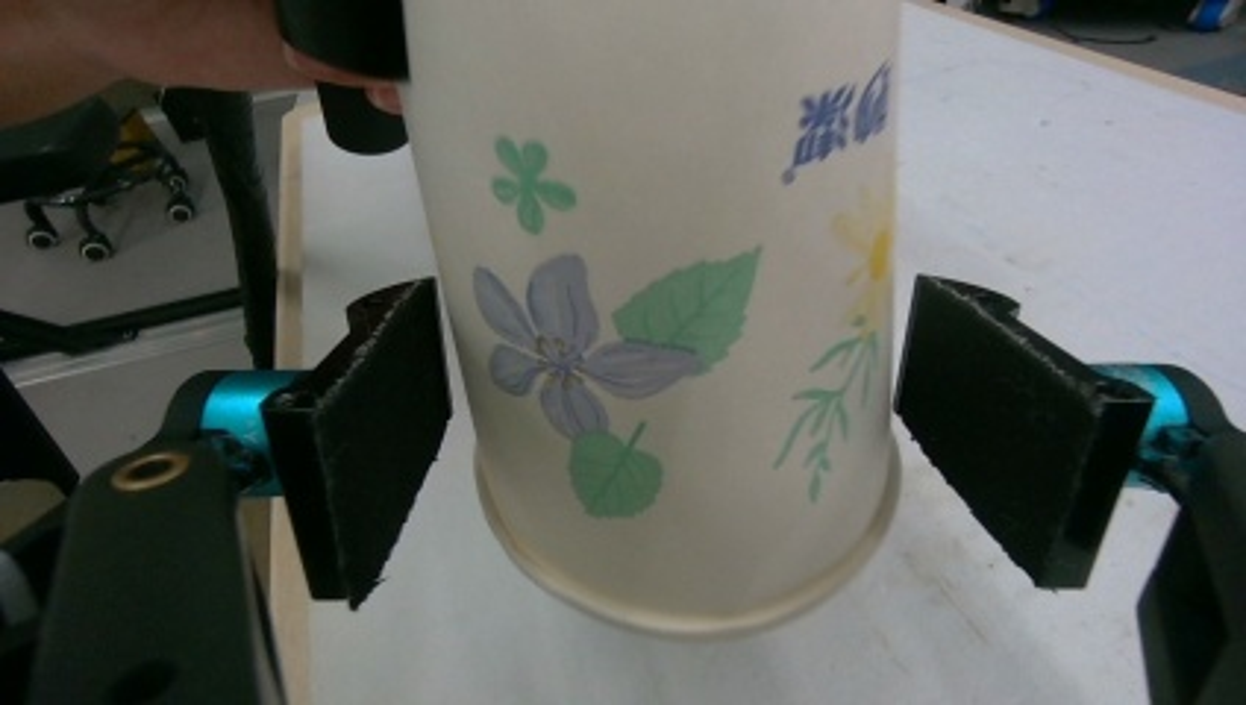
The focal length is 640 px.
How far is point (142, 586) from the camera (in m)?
0.052
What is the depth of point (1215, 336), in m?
0.231
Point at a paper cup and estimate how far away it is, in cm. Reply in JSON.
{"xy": [656, 139], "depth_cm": 6.3}
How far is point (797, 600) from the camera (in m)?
0.092
